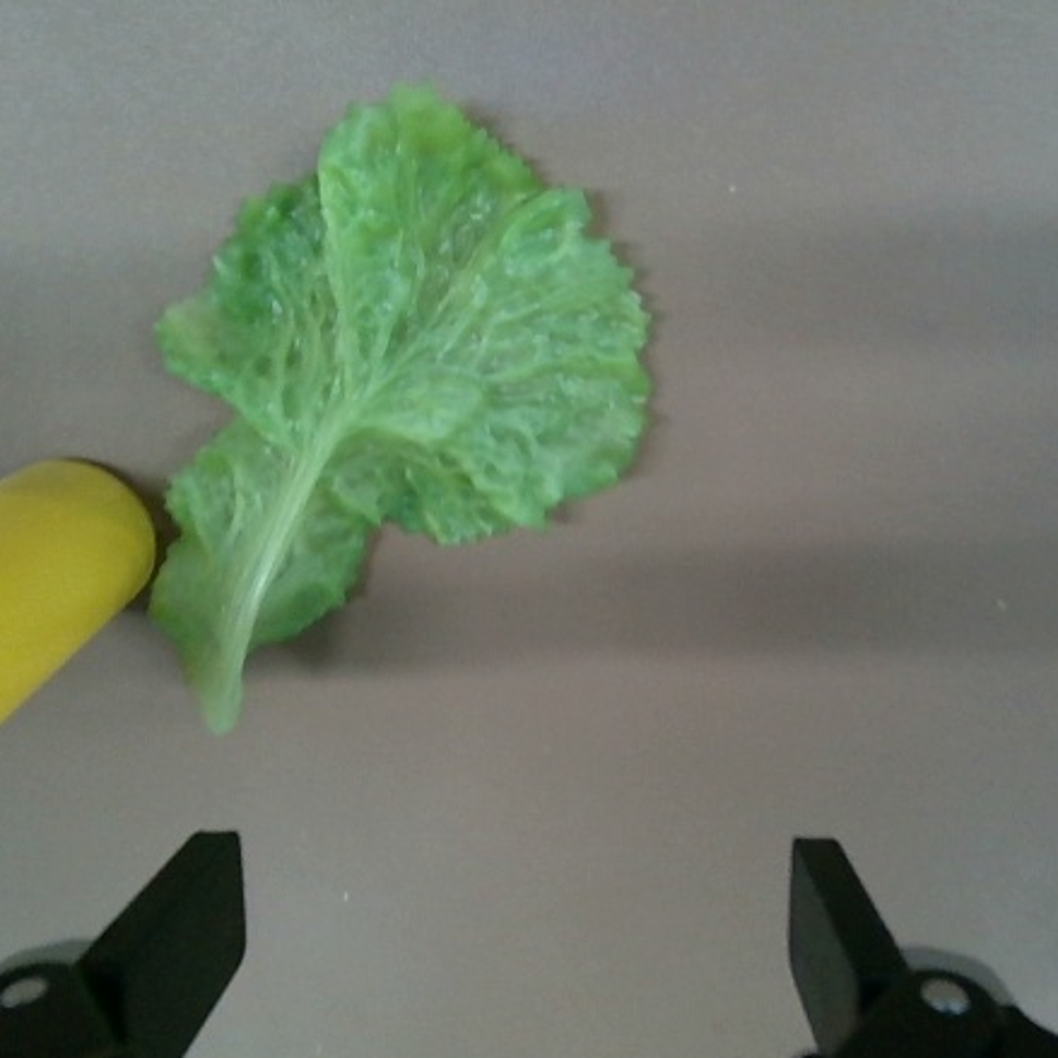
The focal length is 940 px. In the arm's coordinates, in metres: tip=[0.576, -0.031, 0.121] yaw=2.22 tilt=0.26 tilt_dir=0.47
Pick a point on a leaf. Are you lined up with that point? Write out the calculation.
Leaf: pixel (415, 381)
Where the gripper would land: (565, 569)
Offset right in the image ≈ -0.036 m
Offset up in the image ≈ 0.062 m
Image right, in the arm's axes = (cos(yaw), sin(yaw)) = (cos(2.22), sin(2.22)) = (-0.605, 0.797)
Image up, in the arm's axes = (-sin(yaw), cos(yaw)) = (-0.797, -0.605)
Move = offset right · image right + offset up · image up = -0.036 · (-0.605, 0.797) + 0.062 · (-0.797, -0.605) = (-0.028, -0.066) m
Target = tip + move = (0.576, -0.031) + (-0.028, -0.066) = (0.548, -0.097) m
Length of the move = √((-0.028)² + (-0.066)²) = 0.072 m
Lined up (within 0.02 m)? 0.072 ≥ 0.02, so no
